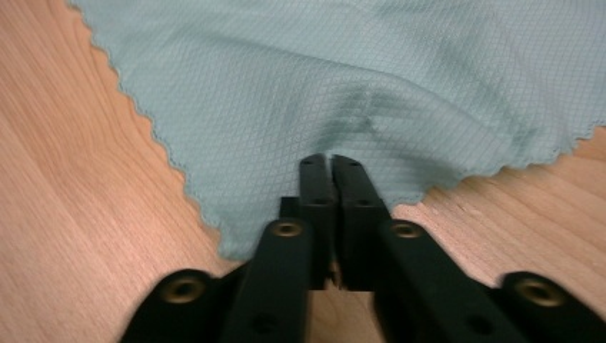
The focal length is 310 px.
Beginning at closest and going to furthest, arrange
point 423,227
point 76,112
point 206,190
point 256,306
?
point 256,306, point 423,227, point 206,190, point 76,112

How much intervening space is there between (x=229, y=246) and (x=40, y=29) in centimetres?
13.6

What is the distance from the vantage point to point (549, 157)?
0.124m

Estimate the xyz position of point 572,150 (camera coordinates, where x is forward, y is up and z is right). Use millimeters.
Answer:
(126, 8, 110)

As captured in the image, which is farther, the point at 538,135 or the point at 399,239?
the point at 538,135

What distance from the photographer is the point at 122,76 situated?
5.11 inches

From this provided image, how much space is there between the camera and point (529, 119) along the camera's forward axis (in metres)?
0.112

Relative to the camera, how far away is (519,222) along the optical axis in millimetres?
114

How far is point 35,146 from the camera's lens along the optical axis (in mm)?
117

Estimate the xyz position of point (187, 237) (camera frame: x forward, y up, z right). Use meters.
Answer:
(0.107, -0.023, -0.039)

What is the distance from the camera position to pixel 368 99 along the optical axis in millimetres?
110

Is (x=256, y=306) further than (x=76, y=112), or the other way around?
(x=76, y=112)

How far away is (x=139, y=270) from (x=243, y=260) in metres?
0.040

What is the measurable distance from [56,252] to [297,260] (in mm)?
92

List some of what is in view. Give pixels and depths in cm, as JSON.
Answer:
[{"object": "cloth", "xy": [343, 79], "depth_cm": 11.1}]

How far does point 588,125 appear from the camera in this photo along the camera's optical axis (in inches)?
5.15

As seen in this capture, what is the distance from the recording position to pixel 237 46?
12.4 centimetres

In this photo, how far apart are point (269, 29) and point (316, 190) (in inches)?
3.37
